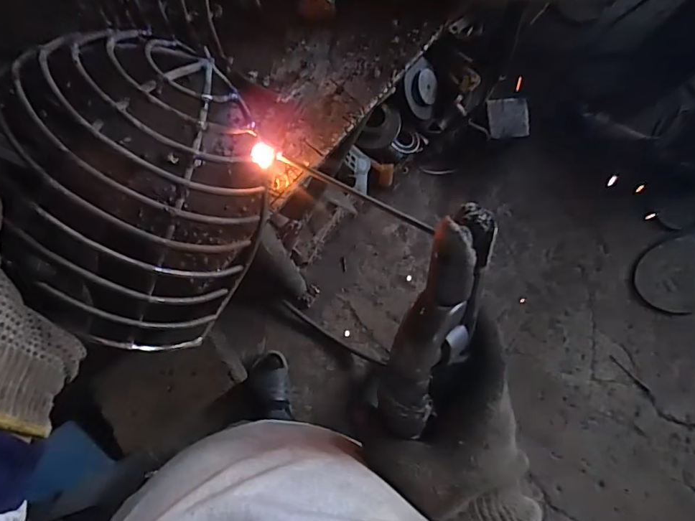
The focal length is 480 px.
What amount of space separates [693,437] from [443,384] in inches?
46.11

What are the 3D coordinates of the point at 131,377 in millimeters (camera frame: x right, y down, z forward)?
(-488, 265, 1063)

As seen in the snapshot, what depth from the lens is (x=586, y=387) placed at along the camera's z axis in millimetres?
1202

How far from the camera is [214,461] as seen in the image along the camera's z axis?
29.9 cm

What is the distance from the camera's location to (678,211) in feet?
4.046

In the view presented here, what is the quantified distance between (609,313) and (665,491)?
16.61 inches

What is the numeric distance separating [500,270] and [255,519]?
1.096m

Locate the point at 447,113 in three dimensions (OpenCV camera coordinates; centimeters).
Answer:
(25.1, -37.4, 124.6)

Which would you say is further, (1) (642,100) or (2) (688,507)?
(1) (642,100)

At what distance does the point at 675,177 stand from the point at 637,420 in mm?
585

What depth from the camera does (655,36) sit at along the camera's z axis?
1.321 meters

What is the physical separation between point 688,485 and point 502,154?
0.886 metres

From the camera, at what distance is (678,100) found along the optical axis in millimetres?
1273

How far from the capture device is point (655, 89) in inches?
50.92

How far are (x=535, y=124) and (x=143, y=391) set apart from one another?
1.123 m

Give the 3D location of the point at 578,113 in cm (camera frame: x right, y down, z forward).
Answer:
(56.2, -36.2, 122.5)

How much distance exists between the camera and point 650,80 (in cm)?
130.6

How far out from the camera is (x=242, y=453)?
1.003 ft

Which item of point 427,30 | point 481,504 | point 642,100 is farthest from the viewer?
point 642,100

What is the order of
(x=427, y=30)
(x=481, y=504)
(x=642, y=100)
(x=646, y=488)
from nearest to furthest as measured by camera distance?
(x=481, y=504), (x=427, y=30), (x=646, y=488), (x=642, y=100)

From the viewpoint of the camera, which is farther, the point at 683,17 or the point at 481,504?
the point at 683,17

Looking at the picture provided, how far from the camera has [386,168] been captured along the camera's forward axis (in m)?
1.160
